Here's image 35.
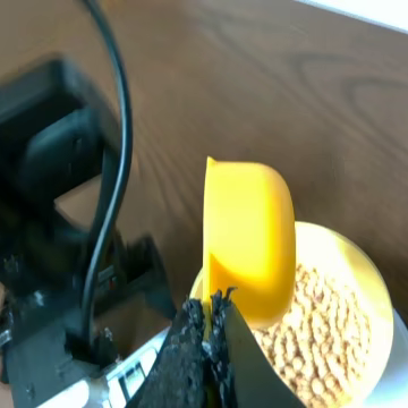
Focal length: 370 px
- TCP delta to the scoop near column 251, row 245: Right by 1.6 centimeters / up by 1.6 centimeters / forward by 1.9 centimeters
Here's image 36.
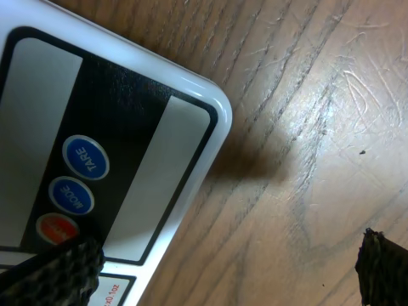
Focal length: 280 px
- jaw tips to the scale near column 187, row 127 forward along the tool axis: 1.0 centimeters
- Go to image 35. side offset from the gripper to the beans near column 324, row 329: Right by 8.1 centimeters
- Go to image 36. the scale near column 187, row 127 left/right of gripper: Left
